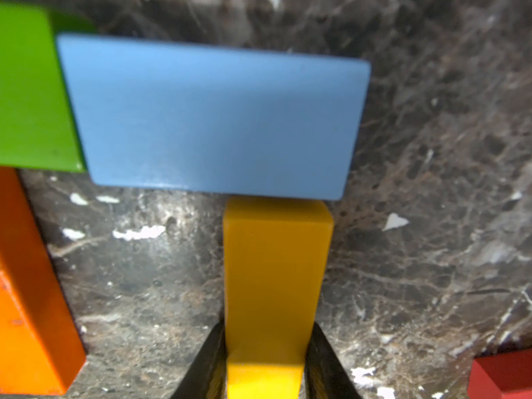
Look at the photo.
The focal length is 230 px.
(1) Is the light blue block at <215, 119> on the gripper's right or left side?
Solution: Left.
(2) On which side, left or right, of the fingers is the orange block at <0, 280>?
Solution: Left.
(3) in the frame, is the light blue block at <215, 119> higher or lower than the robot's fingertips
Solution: Higher.
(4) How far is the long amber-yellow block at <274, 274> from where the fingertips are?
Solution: 4.2 centimetres.
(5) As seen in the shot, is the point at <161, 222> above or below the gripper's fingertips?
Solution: Above.
